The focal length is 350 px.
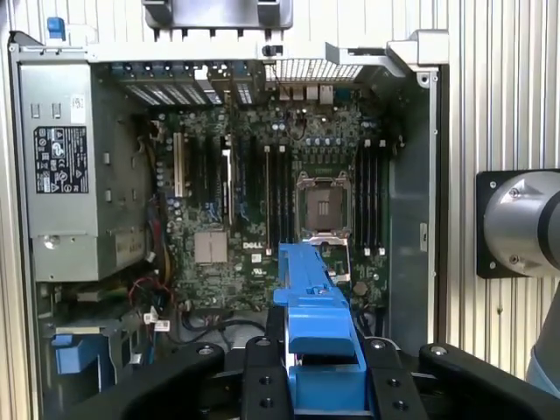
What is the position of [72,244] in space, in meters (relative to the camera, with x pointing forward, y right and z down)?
(0.340, -0.206, 0.029)

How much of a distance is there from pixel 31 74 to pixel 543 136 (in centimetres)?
66.7

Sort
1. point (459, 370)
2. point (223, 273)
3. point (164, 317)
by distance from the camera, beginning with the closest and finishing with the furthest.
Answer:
point (459, 370)
point (164, 317)
point (223, 273)

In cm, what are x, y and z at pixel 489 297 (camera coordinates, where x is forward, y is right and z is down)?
(53.6, 32.7, 12.8)

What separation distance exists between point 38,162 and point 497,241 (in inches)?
23.04

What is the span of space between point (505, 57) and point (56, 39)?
58.2 cm

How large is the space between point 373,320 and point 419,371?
432 mm

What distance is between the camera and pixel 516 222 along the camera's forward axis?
0.468m

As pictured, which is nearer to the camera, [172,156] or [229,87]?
[229,87]

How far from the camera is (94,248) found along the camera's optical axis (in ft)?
1.119

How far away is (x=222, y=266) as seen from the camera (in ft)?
1.626

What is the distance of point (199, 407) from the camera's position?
10.6cm

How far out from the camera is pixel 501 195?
0.504 meters

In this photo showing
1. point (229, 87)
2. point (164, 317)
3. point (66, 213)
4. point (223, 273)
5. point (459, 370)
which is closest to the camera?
point (459, 370)

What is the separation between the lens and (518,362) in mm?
542

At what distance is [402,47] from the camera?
13.46 inches

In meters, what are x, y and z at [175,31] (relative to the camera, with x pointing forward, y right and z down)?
(0.491, -0.149, -0.262)

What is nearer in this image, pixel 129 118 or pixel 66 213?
pixel 66 213

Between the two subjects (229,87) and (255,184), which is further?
(255,184)

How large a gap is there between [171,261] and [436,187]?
31.6 centimetres

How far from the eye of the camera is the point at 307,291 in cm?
14.4

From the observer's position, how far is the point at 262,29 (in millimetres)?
494

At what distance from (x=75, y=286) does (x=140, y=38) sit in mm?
350
